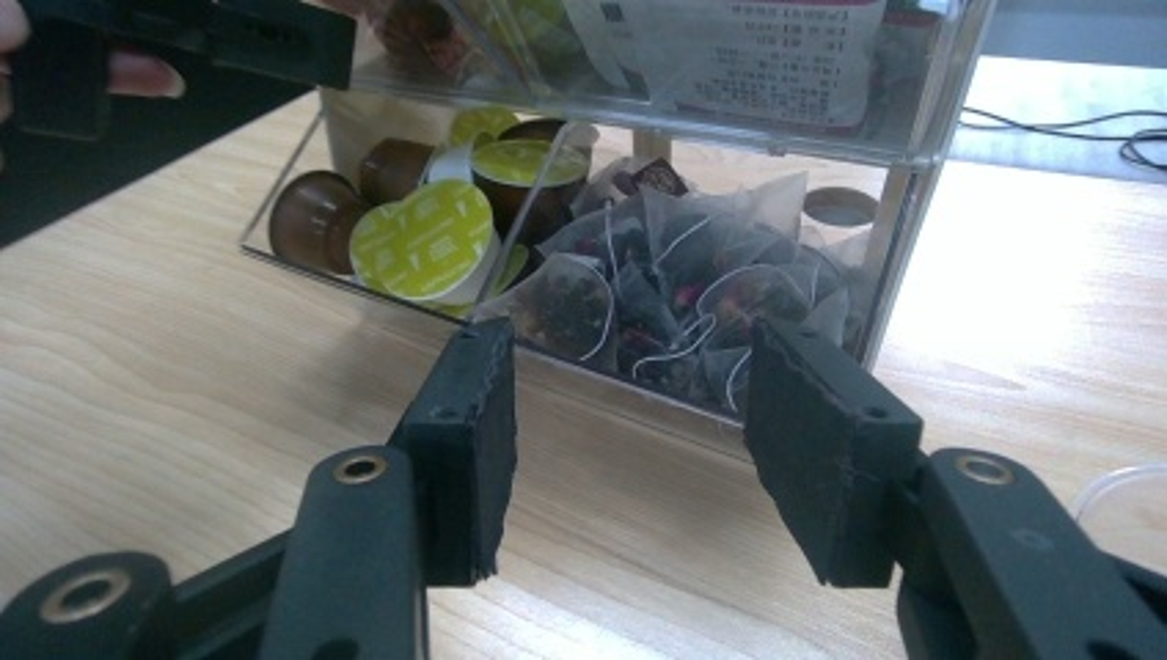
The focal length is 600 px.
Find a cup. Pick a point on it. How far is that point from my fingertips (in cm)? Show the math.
Where the fingertips would meet: pixel (629, 375), depth ≈ 11.2 cm
Cup: pixel (317, 210), depth ≈ 27.3 cm
Forward = object depth − fingertip depth = 27.3 − 11.2 = 16.1 cm
Right of the fingertips ≈ -13.0 cm
Down from the fingertips ≈ -6.4 cm
Straight-line distance = √(forward² + right² + down²) = √(16.1² + (-13.0)² + (-6.4)²) = 21.7 cm
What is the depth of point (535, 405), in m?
0.28
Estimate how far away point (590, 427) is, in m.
0.27
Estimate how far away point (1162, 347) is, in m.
0.28
